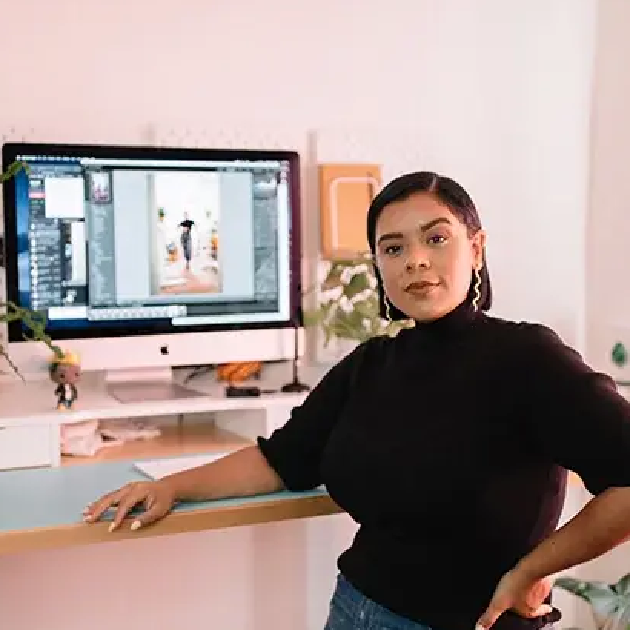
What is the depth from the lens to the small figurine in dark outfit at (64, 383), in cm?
222.3
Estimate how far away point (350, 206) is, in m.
2.688
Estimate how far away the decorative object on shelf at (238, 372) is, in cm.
252.7
